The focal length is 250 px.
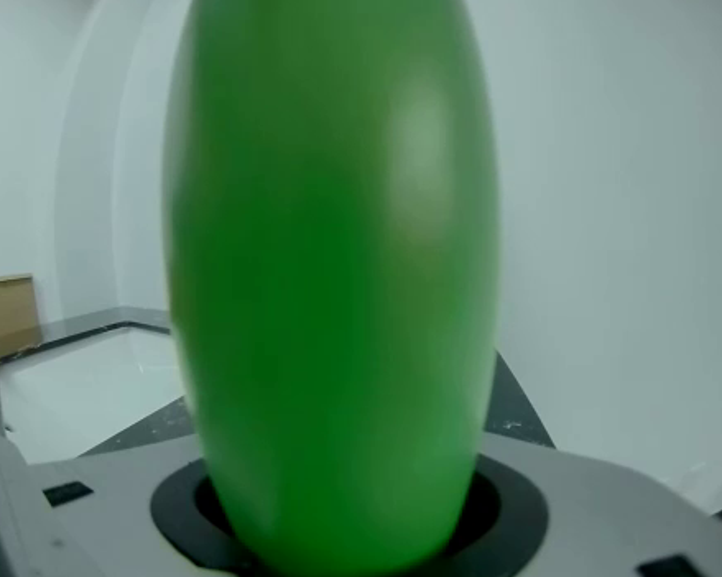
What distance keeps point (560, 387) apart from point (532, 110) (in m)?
0.44

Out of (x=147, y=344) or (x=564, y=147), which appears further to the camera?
(x=147, y=344)

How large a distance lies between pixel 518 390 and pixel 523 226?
249mm

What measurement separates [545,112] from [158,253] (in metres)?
0.85

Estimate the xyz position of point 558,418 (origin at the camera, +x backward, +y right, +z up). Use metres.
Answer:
(-0.331, 0.342, -0.220)

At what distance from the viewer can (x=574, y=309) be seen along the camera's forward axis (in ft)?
1.02

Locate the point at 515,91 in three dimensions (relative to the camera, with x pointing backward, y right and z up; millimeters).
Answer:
(-291, 239, 307)

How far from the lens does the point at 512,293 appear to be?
33.6 centimetres

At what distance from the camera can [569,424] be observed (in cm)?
32.5

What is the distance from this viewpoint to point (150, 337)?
393 mm

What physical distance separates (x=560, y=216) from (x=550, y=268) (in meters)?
0.08

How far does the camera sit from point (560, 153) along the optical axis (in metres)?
0.29

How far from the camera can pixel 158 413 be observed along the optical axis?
0.15m

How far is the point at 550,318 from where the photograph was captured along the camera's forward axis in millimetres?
323

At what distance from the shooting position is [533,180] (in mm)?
307

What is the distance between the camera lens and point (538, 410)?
33.9 cm

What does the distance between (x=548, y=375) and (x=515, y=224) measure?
0.801ft

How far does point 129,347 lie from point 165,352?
13.2 cm

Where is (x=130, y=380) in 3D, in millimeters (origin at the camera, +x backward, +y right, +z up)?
(-374, -471, -185)
